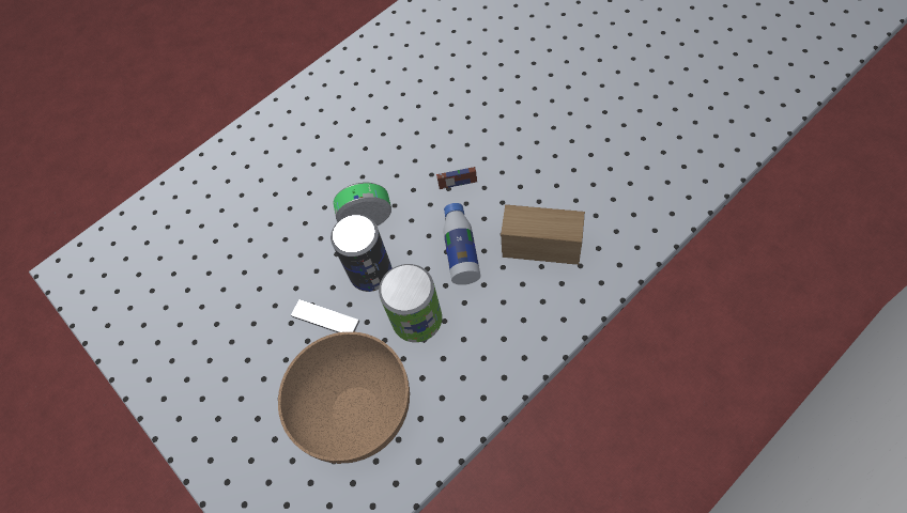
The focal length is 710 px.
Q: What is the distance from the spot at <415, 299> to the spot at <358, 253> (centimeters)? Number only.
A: 10.3
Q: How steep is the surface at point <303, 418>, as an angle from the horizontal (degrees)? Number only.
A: 51
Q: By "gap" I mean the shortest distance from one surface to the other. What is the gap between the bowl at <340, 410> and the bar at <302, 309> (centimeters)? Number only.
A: 4.3
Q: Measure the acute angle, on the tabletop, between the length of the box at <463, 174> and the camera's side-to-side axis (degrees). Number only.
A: 10
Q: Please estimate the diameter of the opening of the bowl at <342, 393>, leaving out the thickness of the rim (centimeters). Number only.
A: 16.2
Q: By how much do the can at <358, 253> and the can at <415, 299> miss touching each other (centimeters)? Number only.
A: 3.7
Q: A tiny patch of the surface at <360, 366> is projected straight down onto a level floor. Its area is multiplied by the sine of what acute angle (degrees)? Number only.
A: 49
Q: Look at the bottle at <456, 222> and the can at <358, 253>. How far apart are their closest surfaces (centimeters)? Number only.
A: 8.6
